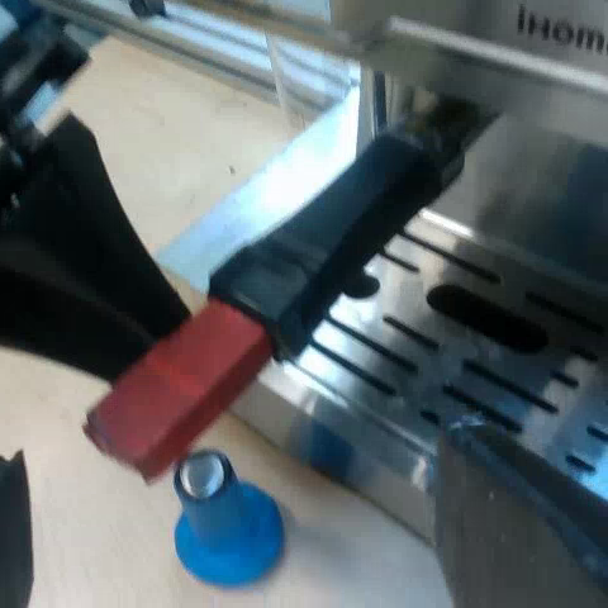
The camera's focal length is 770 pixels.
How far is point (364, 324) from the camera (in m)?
0.358
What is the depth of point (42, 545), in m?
0.383
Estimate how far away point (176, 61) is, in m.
0.627
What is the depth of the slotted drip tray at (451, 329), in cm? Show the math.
Physical span ~ 12.9 cm
Edges: (386, 507), (536, 269)
Span in pixels = sqrt((536 - 386)**2 + (507 - 269)**2) = 281 px
Distance from the camera = focal length * physical span / span in pixels = 770 * 12.9 / 281 = 35.3 cm
